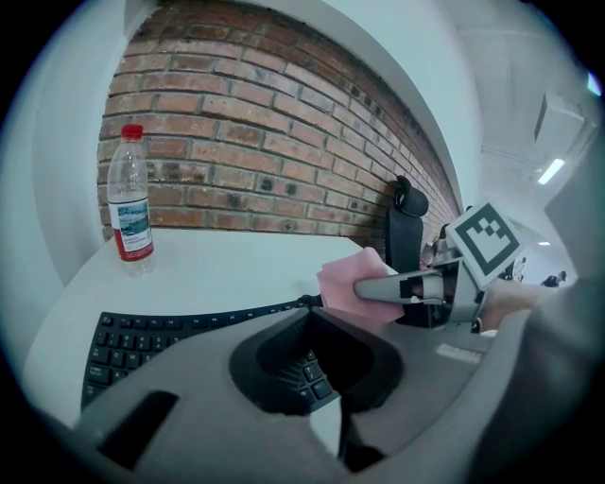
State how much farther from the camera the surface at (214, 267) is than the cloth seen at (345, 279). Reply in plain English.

Measured from the camera, the surface at (214, 267) sits behind the cloth seen at (345, 279) by 1.9 in.

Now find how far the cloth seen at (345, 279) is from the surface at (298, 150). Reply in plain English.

The estimated distance from the cloth seen at (345, 279) to the surface at (298, 150) is 14.9 in.

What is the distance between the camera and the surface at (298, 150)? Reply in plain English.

The camera is separated from the surface at (298, 150) by 15.0 in.

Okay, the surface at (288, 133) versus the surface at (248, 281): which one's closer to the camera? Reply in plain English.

The surface at (288, 133) and the surface at (248, 281) differ in depth, and the closer of them is the surface at (248, 281).

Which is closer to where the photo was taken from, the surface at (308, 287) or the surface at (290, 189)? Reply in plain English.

Of the surface at (308, 287) and the surface at (290, 189), the shallower in depth is the surface at (308, 287).

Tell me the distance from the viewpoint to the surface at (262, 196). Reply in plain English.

The surface at (262, 196) appears at a camera distance of 15.6 in.

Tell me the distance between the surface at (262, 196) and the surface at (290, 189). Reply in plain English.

Between the surface at (262, 196) and the surface at (290, 189), the distance is 3.5 in.

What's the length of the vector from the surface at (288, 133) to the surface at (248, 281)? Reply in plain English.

Straight-line distance, the surface at (288, 133) to the surface at (248, 281): 15.5 in.

